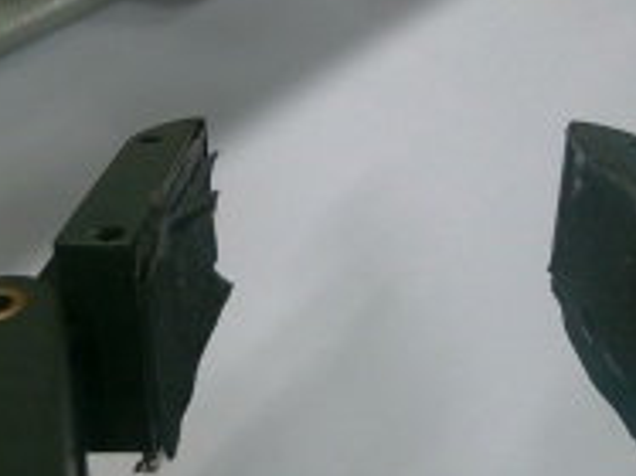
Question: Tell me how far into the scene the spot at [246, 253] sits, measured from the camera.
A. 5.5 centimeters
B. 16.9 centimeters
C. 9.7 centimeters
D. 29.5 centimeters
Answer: B.

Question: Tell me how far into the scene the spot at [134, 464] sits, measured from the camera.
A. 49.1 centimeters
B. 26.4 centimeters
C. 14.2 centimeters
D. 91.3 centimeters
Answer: C.

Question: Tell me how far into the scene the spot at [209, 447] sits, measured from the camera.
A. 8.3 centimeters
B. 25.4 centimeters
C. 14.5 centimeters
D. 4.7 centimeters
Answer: C.

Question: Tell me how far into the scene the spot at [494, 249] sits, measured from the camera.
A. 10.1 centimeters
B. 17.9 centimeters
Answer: B.

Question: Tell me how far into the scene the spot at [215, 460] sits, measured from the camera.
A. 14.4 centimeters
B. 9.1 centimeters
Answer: A.

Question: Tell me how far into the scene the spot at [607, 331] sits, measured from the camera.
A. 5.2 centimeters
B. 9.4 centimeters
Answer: B.

